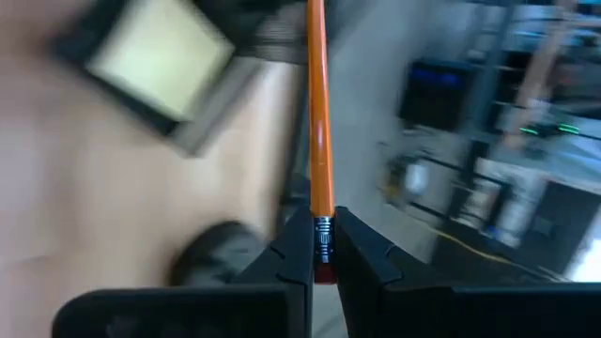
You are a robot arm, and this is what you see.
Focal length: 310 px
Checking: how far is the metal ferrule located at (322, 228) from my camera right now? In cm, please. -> about 9.7 cm
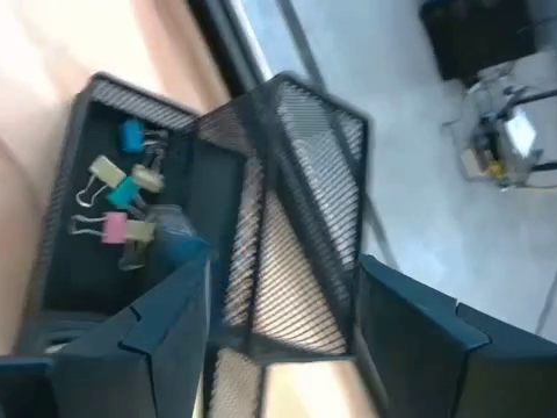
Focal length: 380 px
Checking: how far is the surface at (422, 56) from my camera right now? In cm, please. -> about 220.3 cm
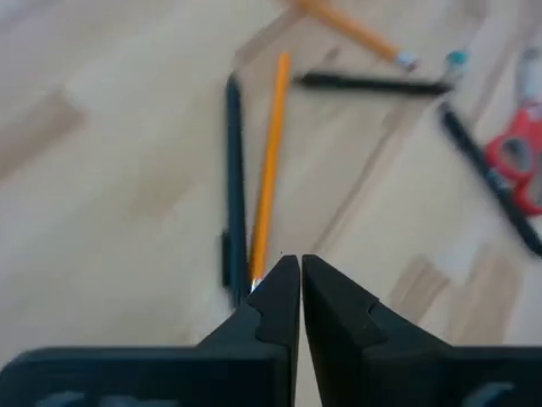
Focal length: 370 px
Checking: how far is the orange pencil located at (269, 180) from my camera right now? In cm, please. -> about 21.4 cm
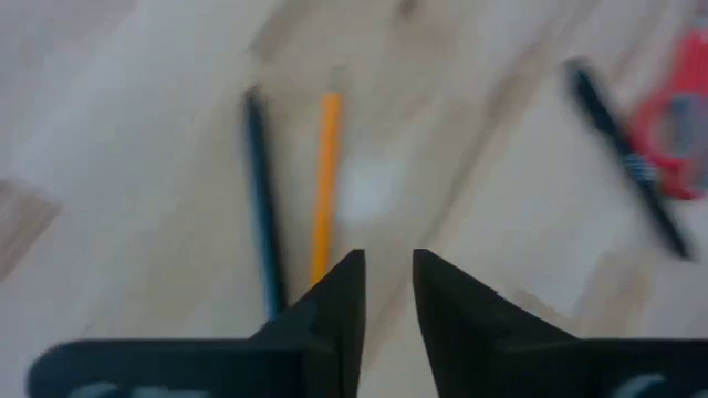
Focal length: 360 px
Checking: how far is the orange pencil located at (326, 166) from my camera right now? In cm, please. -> about 16.4 cm
